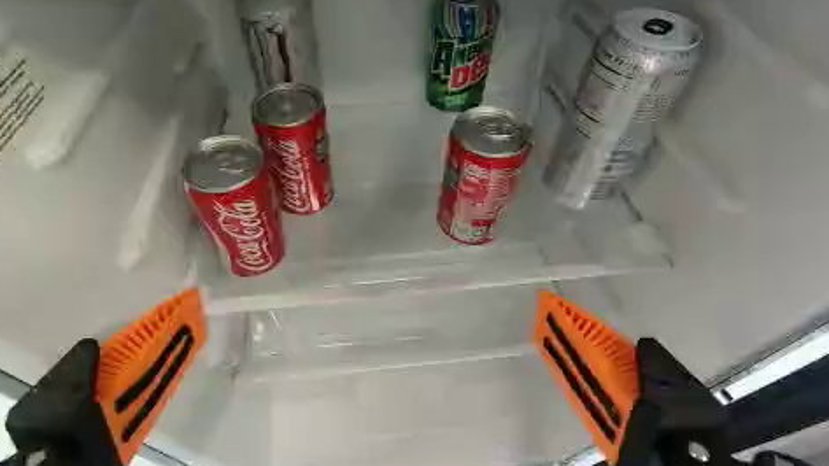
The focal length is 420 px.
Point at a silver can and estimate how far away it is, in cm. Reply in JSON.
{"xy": [651, 48], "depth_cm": 26.7}
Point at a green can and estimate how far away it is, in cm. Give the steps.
Pixel: (467, 9)
Endpoints: (431, 44), (491, 48)
Span in the image = sqrt((491 - 431)**2 + (48 - 44)**2) = 60 px
Actual span ~ 5.8 cm
Distance = focal length * actual span / span in the image = 420 * 5.8 / 60 = 40.6 cm
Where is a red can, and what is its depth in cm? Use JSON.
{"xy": [230, 188], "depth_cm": 26.6}
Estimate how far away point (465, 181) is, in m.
0.305
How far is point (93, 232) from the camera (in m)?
0.228
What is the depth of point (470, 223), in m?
0.332
